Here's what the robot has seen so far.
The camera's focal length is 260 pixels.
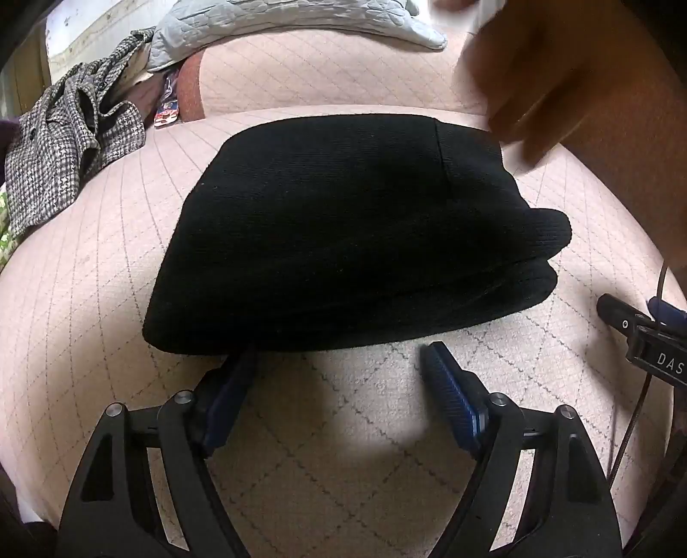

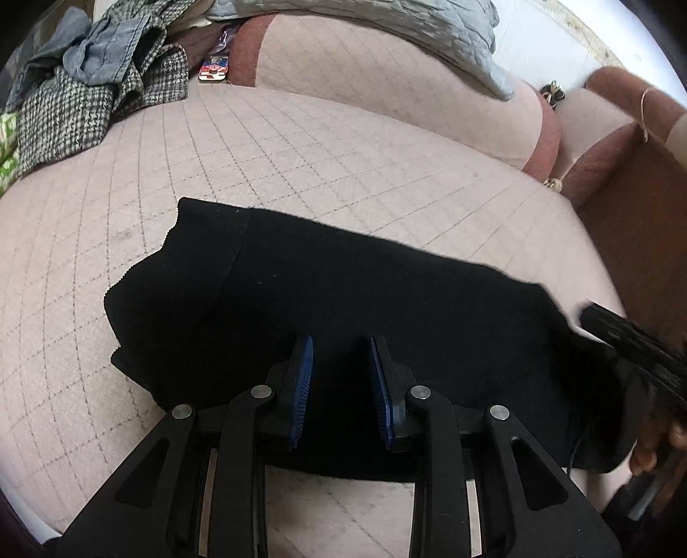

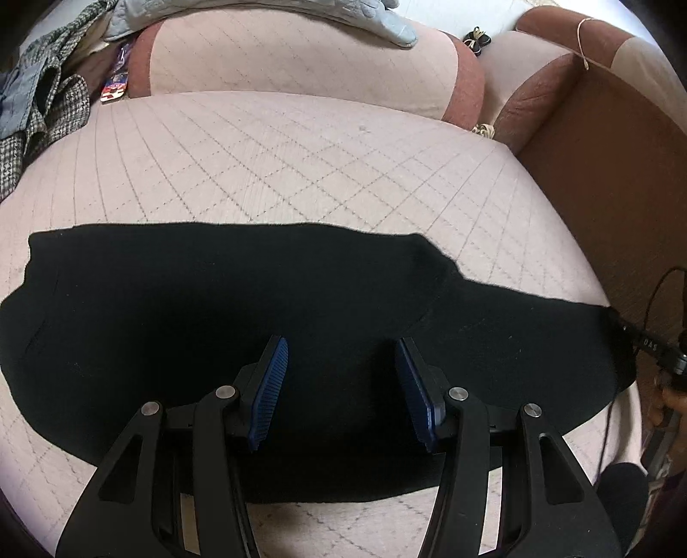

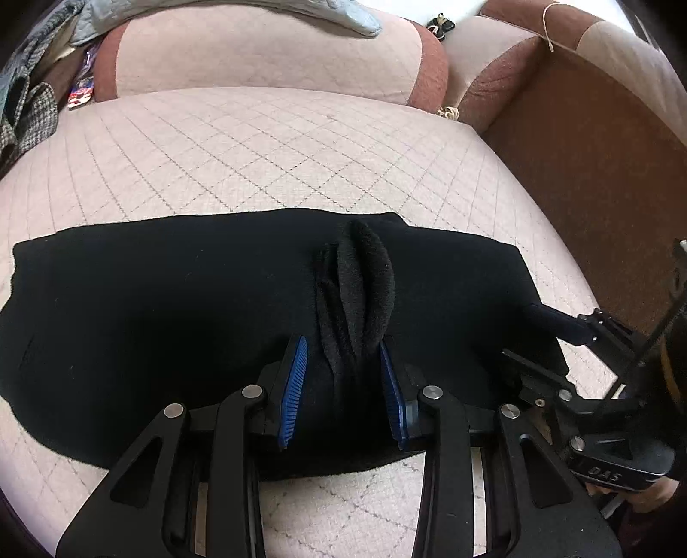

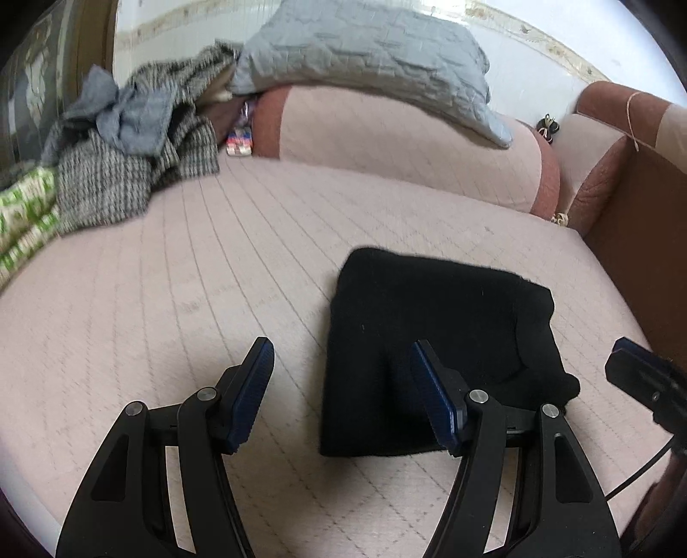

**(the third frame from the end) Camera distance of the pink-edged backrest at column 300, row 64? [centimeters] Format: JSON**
{"value_cm": 35.4}

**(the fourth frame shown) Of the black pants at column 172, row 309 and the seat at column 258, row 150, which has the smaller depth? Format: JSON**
{"value": "black pants"}

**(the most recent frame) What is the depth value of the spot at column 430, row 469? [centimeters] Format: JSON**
{"value_cm": 13.3}

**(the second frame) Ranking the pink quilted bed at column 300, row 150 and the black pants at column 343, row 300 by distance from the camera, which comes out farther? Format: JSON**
{"value": "pink quilted bed"}

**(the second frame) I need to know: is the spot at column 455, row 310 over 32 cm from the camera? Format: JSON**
{"value": false}

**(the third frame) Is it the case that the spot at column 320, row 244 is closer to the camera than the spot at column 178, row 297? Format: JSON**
{"value": false}

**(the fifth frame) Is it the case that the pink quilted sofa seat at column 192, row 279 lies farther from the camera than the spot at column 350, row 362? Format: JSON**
{"value": true}

